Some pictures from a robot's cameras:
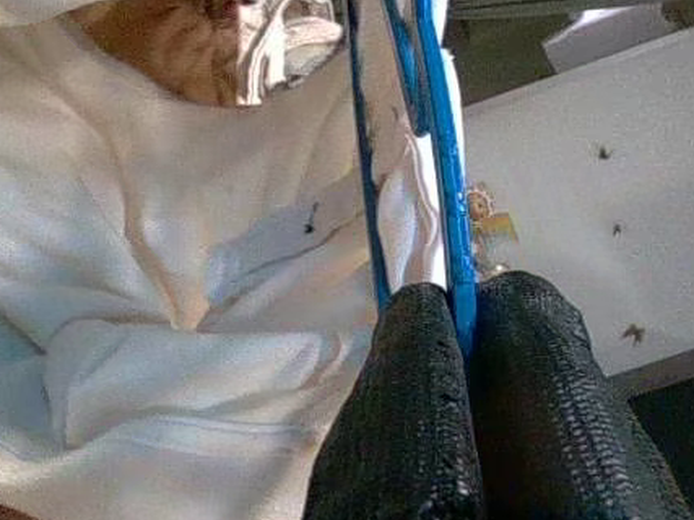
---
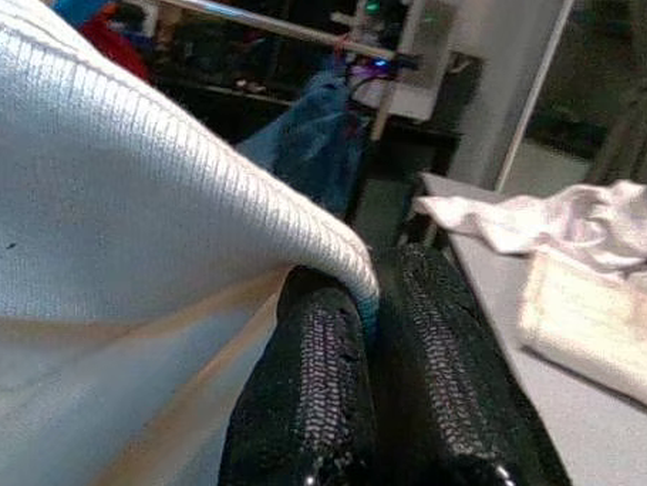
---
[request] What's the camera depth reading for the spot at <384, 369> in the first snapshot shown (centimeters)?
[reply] Around 7.1cm.
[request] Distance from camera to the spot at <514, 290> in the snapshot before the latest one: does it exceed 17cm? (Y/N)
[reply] N.
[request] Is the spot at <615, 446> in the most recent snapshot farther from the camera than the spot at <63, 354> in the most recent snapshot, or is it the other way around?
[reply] The spot at <615, 446> in the most recent snapshot.
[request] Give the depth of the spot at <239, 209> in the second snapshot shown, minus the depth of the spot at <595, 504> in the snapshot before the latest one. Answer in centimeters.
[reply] 2.2cm.
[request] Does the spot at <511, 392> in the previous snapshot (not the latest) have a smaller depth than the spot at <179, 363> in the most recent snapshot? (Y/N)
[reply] Y.
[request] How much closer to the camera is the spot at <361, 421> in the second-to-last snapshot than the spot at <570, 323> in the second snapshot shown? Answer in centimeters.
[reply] 43.0cm.
